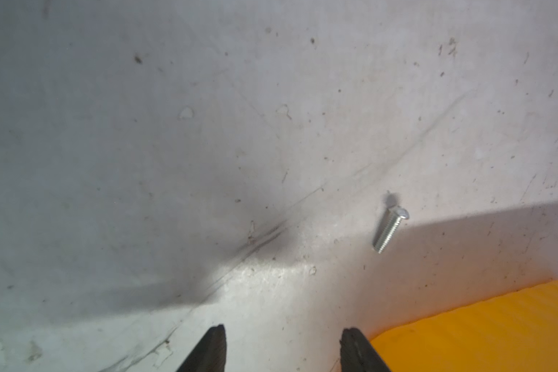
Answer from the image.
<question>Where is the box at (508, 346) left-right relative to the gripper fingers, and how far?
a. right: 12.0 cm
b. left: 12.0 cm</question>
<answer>a</answer>
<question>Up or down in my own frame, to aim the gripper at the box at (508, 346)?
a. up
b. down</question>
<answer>b</answer>
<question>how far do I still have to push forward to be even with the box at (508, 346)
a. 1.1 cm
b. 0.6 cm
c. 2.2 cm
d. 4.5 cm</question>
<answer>c</answer>
